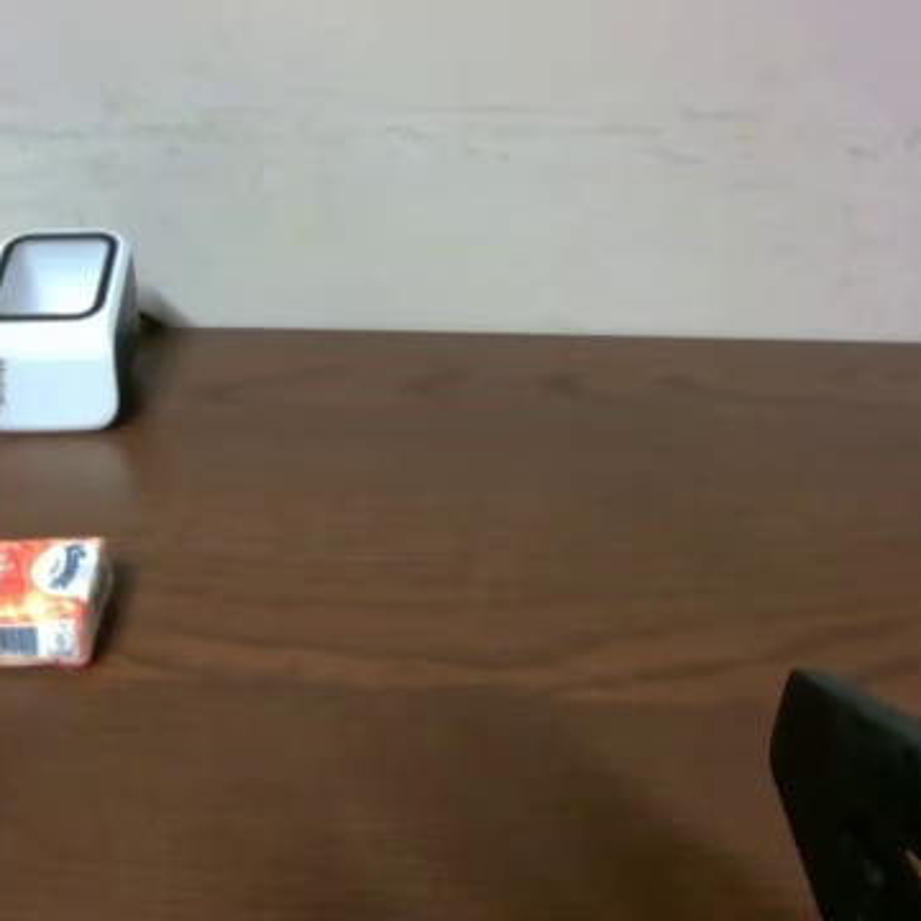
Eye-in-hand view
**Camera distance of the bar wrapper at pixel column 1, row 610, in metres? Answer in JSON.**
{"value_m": 0.310}

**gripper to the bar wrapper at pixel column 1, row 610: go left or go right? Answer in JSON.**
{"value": "left"}

